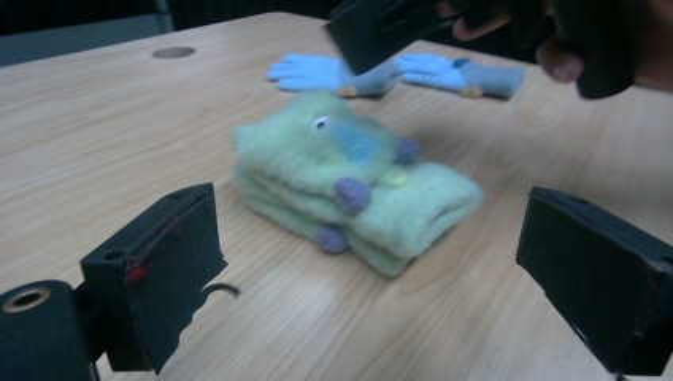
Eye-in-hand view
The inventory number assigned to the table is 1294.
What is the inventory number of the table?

The inventory number of the table is 1294.

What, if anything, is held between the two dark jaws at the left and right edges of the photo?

The jaws are open and are not holding anything.

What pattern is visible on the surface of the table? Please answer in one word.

Woodgrain

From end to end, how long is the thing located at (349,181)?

My estimate is 10.5 cm.

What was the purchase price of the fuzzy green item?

Cannot be determined from the photo.

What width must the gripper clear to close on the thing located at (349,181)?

roughly 6.6 cm

